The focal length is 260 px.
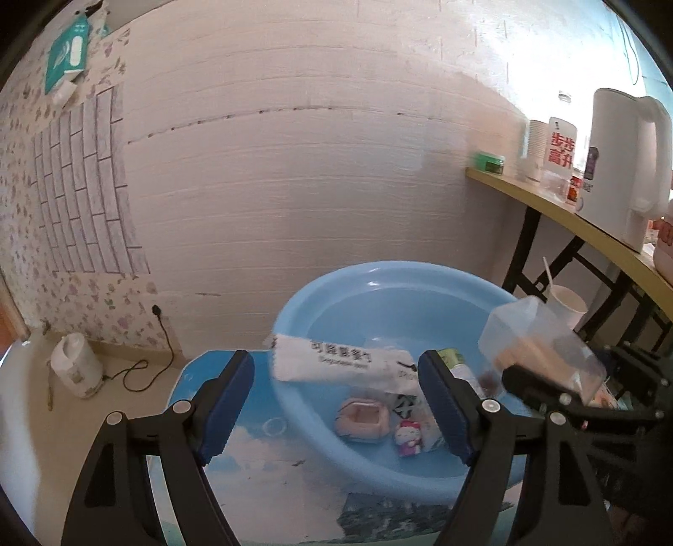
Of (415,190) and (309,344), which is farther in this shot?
(415,190)

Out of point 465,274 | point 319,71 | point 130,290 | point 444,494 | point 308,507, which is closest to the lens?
point 444,494

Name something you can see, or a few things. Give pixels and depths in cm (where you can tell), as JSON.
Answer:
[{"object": "blue basin", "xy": [378, 271], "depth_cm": 29.0}, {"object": "white kettle", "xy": [626, 167]}, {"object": "white spoon packet", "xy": [336, 365], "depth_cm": 16.3}, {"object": "green can", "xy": [452, 358], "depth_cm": 23.0}, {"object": "pink case", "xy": [361, 422], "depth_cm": 20.0}, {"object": "yellow shelf", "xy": [589, 227]}]

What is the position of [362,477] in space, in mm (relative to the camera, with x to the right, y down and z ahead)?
(13, 93, 99)

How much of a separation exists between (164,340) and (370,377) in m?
0.933

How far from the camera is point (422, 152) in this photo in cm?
52.2

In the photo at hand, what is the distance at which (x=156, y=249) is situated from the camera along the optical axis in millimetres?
612

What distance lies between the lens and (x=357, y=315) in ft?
0.922

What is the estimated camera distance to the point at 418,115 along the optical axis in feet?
1.552

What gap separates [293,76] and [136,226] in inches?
22.78

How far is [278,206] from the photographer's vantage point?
22.91 inches

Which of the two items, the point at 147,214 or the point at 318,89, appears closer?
the point at 318,89

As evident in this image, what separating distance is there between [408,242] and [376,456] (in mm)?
552

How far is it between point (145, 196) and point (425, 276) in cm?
69.6

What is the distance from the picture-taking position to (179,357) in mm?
852

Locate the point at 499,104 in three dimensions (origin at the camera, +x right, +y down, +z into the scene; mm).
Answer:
(414, -459, 437)

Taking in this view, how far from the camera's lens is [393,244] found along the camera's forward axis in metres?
0.651

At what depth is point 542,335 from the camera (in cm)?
12.3
